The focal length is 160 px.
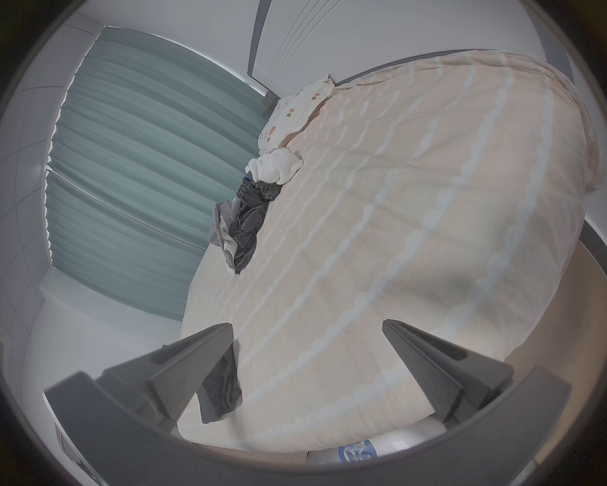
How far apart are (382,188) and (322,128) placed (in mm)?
382

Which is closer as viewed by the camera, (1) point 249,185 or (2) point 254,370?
(2) point 254,370

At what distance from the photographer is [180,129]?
105.6 centimetres

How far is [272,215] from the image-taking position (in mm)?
467

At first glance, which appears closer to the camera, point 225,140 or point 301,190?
point 301,190

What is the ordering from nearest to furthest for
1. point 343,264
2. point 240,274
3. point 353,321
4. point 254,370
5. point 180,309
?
point 353,321 < point 343,264 < point 254,370 < point 240,274 < point 180,309

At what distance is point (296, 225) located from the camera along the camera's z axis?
13.44 inches

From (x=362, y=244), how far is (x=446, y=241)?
97 mm

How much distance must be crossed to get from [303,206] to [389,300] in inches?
10.24

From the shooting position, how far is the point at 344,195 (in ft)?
0.860

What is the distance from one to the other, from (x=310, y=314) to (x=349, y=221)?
0.467 ft

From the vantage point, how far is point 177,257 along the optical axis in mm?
1694

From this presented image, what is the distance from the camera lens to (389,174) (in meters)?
0.201

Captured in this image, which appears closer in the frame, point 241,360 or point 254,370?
point 254,370

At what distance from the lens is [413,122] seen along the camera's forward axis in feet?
0.634

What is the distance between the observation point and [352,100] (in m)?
0.382

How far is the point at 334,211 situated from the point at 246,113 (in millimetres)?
1573

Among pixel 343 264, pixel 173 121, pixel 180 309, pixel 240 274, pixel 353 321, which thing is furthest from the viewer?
pixel 180 309

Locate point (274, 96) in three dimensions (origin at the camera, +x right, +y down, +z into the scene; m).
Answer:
(-0.219, -1.128, 0.993)

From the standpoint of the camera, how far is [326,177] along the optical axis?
1.067 feet

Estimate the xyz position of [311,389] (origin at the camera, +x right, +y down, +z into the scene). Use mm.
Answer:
(10, 183, 165)

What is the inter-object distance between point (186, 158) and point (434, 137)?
176.9 centimetres

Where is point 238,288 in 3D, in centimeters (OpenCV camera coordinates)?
(-19.1, 13.3, 45.3)
